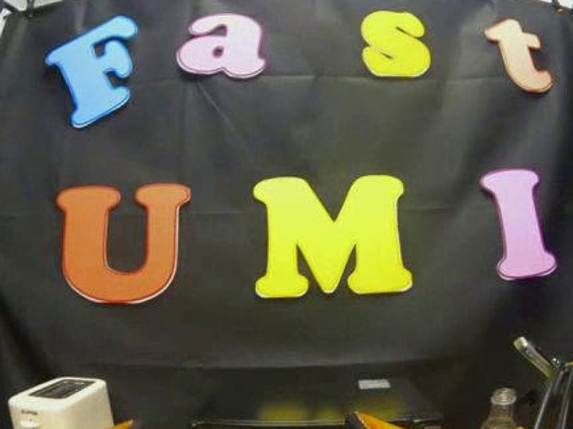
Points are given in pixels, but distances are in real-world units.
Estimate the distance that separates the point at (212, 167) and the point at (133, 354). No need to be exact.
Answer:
approx. 49 centimeters
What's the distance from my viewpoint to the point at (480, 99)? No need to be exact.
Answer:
approx. 93 centimeters
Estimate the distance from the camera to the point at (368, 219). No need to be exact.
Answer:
approx. 88 centimeters
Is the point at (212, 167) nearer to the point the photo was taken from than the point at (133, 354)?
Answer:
nope
